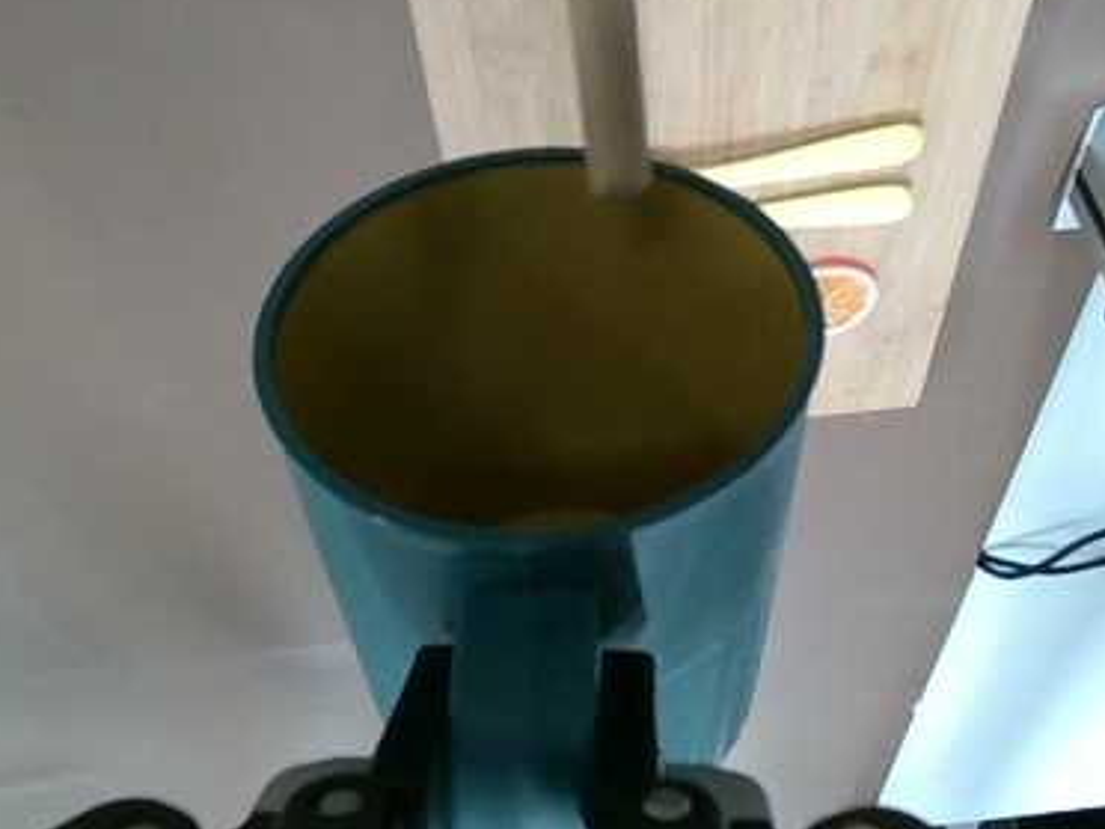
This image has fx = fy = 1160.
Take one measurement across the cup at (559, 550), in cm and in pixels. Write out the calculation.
Actual size ≈ 7.1 cm
Edges: (352, 630), (793, 462)
Size in the image = sqrt((793 - 352)^2 + (630 - 462)^2) = 472 px
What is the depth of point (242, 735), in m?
1.02
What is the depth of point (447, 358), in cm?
21.1
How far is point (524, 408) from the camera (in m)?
0.22
